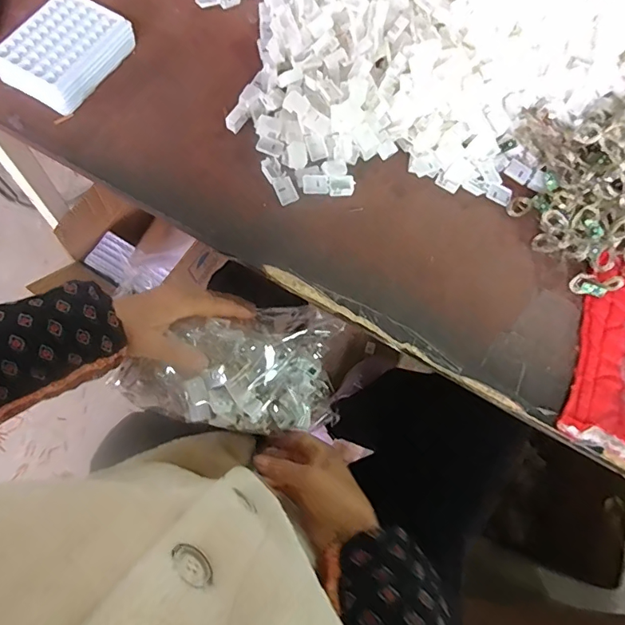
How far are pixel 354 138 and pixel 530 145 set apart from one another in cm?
19.2

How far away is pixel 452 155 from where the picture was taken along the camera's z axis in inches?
19.99

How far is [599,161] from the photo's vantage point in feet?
1.641

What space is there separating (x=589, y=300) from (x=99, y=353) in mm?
483

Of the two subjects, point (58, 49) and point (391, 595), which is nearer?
point (391, 595)

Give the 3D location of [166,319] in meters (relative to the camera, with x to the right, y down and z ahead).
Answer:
(-0.144, 0.006, 0.444)

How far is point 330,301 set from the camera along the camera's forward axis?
1.509 feet

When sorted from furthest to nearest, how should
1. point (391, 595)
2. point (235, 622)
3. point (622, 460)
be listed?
1. point (622, 460)
2. point (391, 595)
3. point (235, 622)

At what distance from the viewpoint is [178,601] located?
0.705 ft

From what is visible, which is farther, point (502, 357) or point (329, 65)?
point (329, 65)

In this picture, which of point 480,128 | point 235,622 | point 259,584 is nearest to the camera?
point 235,622

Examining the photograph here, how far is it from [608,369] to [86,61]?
618 mm

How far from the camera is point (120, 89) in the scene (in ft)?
1.669

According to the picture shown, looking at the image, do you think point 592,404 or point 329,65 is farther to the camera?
point 329,65

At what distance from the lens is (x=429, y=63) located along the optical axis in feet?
1.578

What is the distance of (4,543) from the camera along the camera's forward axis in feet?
0.696

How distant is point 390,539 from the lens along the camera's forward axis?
0.390 meters

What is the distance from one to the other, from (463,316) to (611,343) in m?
0.141

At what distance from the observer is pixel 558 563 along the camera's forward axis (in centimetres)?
91.5

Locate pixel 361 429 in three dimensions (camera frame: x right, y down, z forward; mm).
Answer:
(84, 205, 838)

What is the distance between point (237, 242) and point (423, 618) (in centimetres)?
36.0

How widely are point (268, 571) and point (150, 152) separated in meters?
0.415

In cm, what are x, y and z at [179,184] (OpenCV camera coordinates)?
(-14.3, -13.7, 48.0)
